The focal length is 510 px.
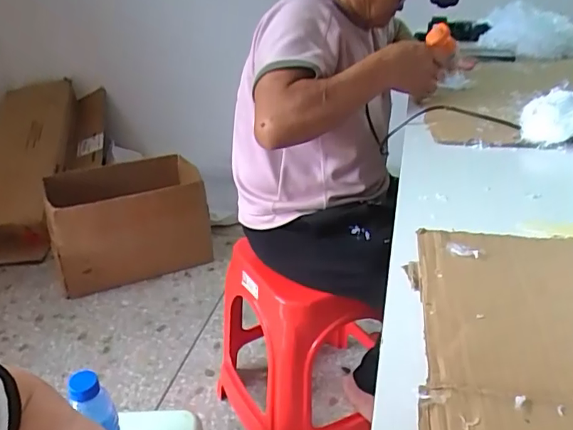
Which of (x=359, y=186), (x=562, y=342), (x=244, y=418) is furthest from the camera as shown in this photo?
(x=244, y=418)

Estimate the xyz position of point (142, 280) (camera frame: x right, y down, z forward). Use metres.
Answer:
(-0.510, 0.232, 1.794)

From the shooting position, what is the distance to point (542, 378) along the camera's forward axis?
0.310 meters

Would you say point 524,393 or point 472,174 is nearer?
point 524,393

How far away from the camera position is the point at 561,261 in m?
0.422

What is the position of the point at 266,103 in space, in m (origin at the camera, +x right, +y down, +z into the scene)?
(-0.031, -0.172, 0.790)

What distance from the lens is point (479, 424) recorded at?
0.283 m

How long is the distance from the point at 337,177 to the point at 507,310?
0.588 meters

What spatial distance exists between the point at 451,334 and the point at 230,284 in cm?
79.1

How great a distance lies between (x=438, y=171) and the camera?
699mm

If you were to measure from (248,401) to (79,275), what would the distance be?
860 mm

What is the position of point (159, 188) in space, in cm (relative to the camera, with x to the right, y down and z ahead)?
(-45.0, -9.4, 179.7)

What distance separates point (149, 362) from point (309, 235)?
80.1cm

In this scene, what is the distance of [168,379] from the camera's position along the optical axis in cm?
139.3

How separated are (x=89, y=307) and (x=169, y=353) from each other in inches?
14.56

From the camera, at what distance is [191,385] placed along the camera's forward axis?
135.7 centimetres

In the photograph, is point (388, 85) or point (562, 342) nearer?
point (562, 342)

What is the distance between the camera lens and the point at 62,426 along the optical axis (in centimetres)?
25.8

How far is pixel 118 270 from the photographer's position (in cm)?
176.0

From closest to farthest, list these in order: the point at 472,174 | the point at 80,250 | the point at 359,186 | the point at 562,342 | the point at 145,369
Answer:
the point at 562,342 < the point at 472,174 < the point at 359,186 < the point at 145,369 < the point at 80,250

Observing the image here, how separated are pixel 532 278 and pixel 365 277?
1.620ft

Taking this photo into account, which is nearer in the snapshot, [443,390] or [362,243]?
[443,390]

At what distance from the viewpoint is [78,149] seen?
7.731 feet
